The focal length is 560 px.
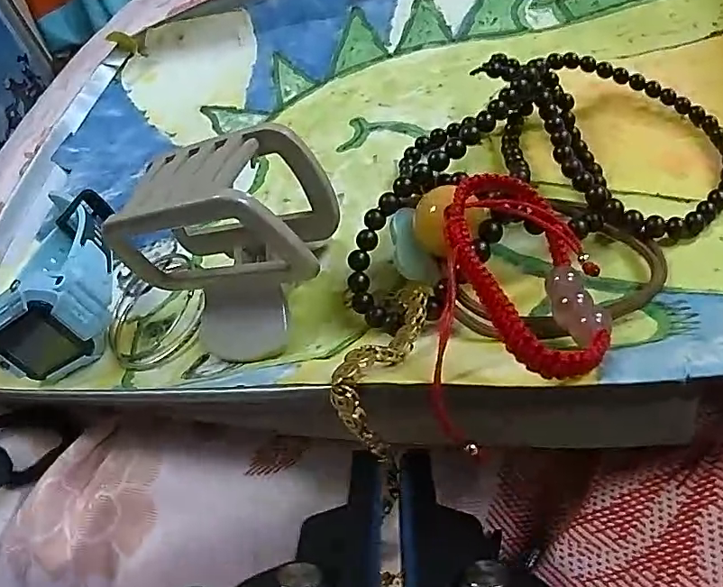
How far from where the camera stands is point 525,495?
0.397 feet

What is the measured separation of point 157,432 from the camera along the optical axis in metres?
0.157

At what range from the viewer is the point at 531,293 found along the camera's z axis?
0.128 metres

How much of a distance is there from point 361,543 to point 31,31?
1485 millimetres

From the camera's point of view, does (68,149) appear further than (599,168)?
Yes

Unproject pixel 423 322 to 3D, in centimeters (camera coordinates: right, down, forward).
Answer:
(1.4, 0.6, 12.4)

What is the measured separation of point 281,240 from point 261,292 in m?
0.028

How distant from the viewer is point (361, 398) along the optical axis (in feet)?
0.341

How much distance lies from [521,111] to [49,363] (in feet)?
0.630

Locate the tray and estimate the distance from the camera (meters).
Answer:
(554, 415), 0.108 meters

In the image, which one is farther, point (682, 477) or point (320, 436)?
point (320, 436)

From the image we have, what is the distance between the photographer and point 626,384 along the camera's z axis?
0.074m

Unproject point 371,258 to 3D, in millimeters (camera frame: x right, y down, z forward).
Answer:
(3, -10, 156)

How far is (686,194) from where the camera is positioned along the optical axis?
0.133m

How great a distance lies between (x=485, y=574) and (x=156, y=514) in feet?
0.344

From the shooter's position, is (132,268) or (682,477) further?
(132,268)

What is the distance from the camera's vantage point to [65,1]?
108.4 centimetres

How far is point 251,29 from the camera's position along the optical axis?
0.977 ft

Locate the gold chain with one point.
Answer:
(346, 394)
